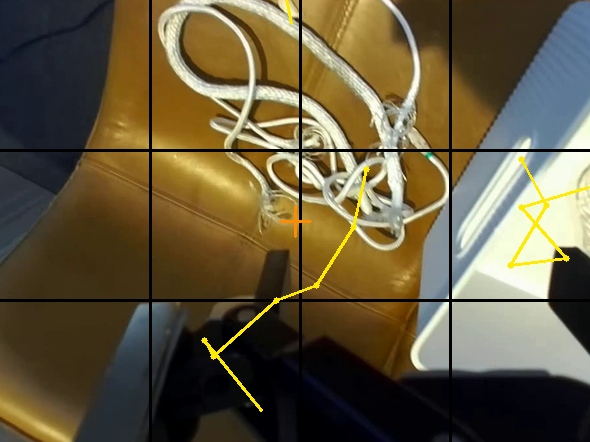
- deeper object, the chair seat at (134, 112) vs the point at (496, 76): The chair seat at (134, 112)
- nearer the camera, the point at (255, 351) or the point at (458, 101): The point at (255, 351)
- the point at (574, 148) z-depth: 16.4 inches
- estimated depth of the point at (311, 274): 22.3 inches
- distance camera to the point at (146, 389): 3.5 inches
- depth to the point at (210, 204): 22.5 inches
